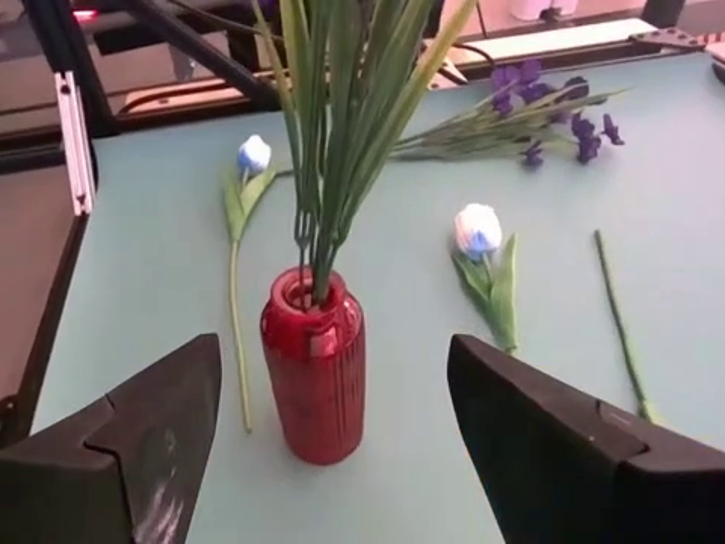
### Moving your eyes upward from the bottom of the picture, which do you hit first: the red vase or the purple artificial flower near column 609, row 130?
the red vase

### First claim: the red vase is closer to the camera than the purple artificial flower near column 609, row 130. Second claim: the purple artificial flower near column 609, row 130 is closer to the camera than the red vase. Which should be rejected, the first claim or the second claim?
the second claim

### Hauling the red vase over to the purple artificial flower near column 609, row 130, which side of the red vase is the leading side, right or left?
right

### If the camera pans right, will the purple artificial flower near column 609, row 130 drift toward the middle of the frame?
yes

